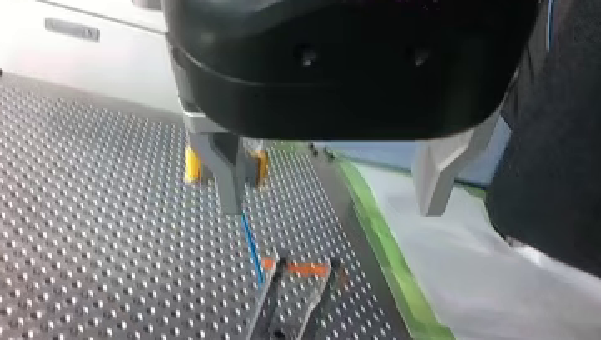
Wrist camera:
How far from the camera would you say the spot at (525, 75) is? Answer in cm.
Roughly 125 centimeters
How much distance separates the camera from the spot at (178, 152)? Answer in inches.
Roughly 27 inches
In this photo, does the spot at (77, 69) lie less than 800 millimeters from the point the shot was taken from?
Nope
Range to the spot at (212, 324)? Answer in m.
Roughly 0.41 meters
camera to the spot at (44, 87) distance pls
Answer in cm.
Roughly 76 centimeters
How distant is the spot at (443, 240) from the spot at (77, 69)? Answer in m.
Roughly 0.93 meters
